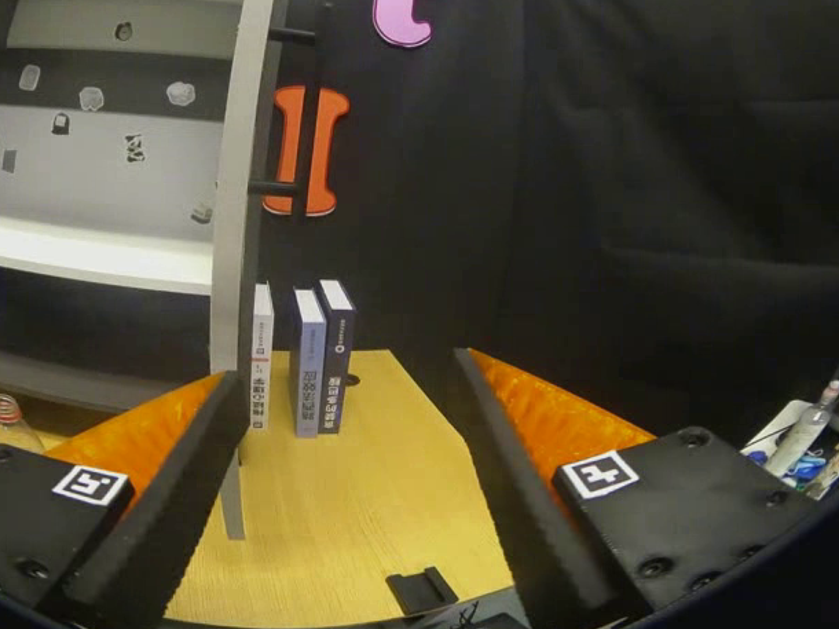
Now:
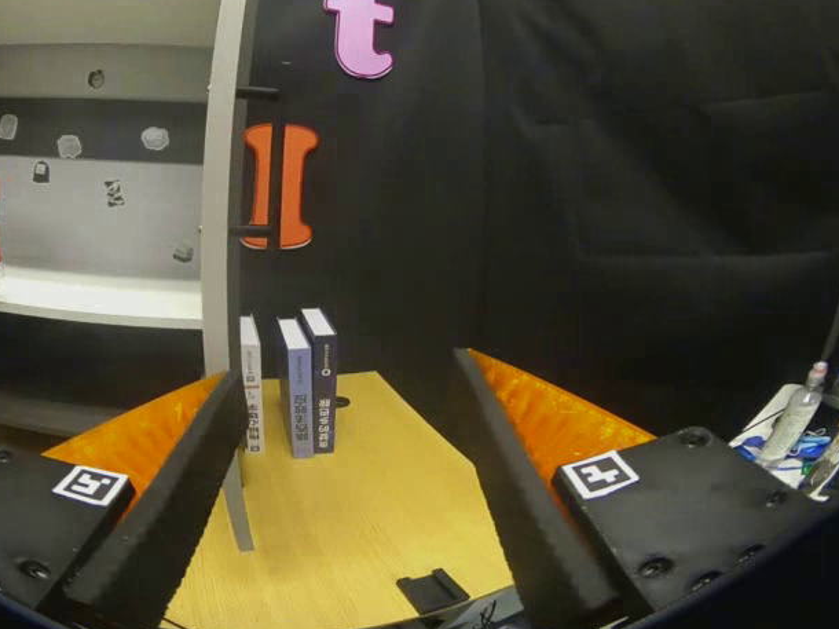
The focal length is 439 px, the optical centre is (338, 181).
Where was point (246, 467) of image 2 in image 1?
[247, 447]
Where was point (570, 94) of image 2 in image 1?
[610, 79]
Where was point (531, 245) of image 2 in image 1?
[558, 232]
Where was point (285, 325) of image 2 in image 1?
[301, 296]
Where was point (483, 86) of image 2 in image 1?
[522, 64]
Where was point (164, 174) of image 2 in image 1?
[187, 130]
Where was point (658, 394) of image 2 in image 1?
[667, 398]
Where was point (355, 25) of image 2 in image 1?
out of view
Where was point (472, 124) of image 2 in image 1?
[508, 103]
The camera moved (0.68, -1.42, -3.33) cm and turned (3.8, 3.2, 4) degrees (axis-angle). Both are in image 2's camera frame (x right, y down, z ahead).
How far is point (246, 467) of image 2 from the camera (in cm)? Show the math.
In image 1: (247, 447)
Lens distortion: too large to triangulate
Estimated depth ≈ 59.8 cm
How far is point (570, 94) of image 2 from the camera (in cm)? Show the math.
In image 1: (610, 79)
Lens distortion: too large to triangulate
Estimated depth ≈ 102.2 cm
